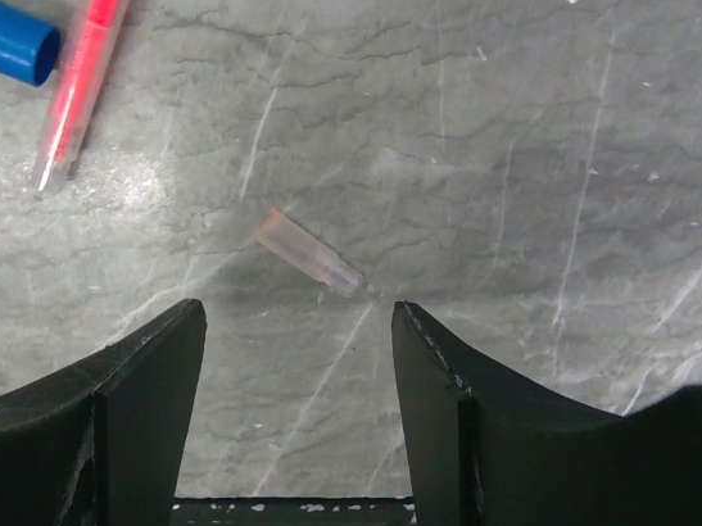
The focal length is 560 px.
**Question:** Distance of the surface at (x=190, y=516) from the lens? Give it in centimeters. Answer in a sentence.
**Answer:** Looking through the camera, the surface at (x=190, y=516) is about 20.8 cm away.

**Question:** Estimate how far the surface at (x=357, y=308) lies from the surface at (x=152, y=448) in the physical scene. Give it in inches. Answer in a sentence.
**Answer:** The real-world distance between the surface at (x=152, y=448) and the surface at (x=357, y=308) is approximately 3.2 in.

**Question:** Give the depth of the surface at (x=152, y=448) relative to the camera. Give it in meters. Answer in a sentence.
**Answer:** The distance between the lens and the surface at (x=152, y=448) is 0.104 m.

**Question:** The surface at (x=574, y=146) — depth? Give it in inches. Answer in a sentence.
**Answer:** The surface at (x=574, y=146) is at a depth of 6.0 in.

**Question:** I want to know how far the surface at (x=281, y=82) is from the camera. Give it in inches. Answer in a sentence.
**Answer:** The camera is separated from the surface at (x=281, y=82) by 5.4 in.

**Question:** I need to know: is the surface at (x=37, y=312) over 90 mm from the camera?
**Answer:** yep

